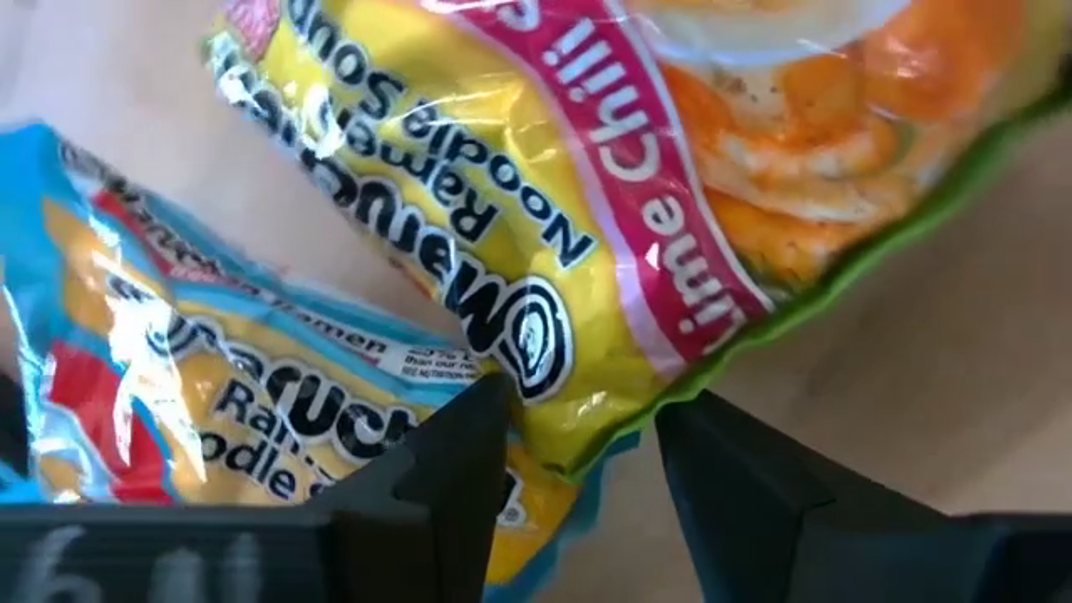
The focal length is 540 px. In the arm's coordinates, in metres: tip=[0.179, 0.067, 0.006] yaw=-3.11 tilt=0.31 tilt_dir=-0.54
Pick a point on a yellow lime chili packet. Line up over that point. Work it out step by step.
Yellow lime chili packet: pixel (672, 200)
Spot straight below the gripper: (589, 400)
Gap right in the picture ≈ 0.015 m
Gap up in the picture ≈ 0.040 m
Picture right, in the arm's axes = (cos(yaw), sin(yaw)) = (cos(-3.11), sin(-3.11)) = (-1.000, -0.032)
Picture up, in the arm's axes = (-sin(yaw), cos(yaw)) = (0.032, -1.000)
Move = gap right · picture right + gap up · picture up = 0.015 · (-1.000, -0.032) + 0.040 · (0.032, -1.000) = (-0.014, -0.040) m
Target = tip + move = (0.179, 0.067) + (-0.014, -0.040) = (0.165, 0.027) m
Distance to move = √((-0.014)² + (-0.040)²) = 0.042 m
Lined up to begin with (within 0.02 m)? 0.042 ≥ 0.02, so no
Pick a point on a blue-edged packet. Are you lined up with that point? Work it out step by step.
Blue-edged packet: pixel (185, 369)
Spot straight below the gripper: (589, 400)
Gap right in the picture ≈ -0.082 m
Gap up in the picture ≈ 0.006 m
Picture right, in the arm's axes = (cos(yaw), sin(yaw)) = (cos(-3.11), sin(-3.11)) = (-1.000, -0.032)
Picture up, in the arm's axes = (-sin(yaw), cos(yaw)) = (0.032, -1.000)
Move = gap right · picture right + gap up · picture up = -0.082 · (-1.000, -0.032) + 0.006 · (0.032, -1.000) = (0.082, -0.003) m
Target = tip + move = (0.179, 0.067) + (0.082, -0.003) = (0.261, 0.064) m
Distance to move = √(0.082² + (-0.003)²) = 0.082 m
Lined up (within 0.02 m)? 0.082 ≥ 0.02, so no
